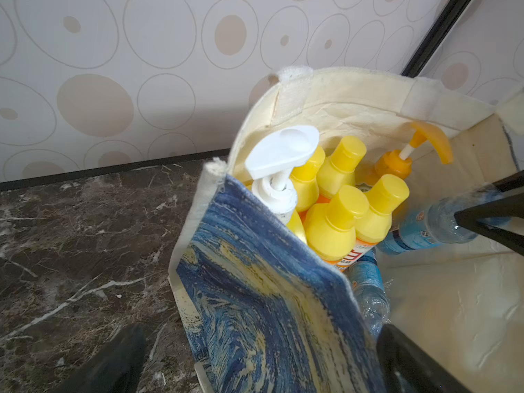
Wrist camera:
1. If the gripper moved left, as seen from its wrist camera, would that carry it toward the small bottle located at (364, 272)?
no
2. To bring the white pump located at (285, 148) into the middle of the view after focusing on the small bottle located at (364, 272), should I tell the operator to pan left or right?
left
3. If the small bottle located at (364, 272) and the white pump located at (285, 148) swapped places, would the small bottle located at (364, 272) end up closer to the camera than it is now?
yes
